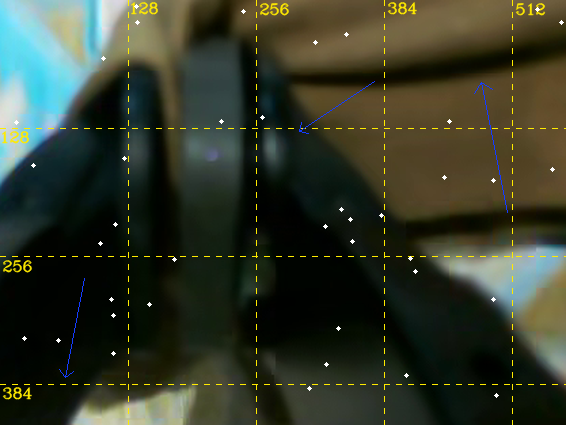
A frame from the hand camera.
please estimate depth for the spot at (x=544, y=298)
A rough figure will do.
7 inches

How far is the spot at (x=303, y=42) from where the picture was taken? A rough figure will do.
6 inches

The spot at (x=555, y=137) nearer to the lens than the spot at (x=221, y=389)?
Yes

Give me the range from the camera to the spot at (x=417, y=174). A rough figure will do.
6 inches

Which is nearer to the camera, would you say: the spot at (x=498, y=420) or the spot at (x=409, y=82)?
The spot at (x=498, y=420)

